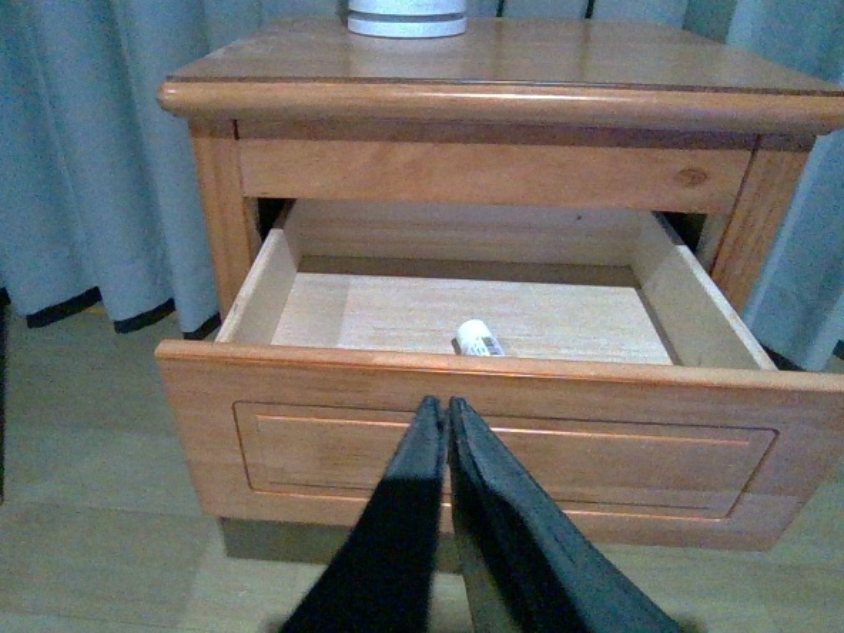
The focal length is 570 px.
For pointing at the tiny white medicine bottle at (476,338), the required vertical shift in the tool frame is down.
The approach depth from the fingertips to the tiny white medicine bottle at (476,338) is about 28.9 centimeters.
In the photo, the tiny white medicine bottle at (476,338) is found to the right of the gripper.
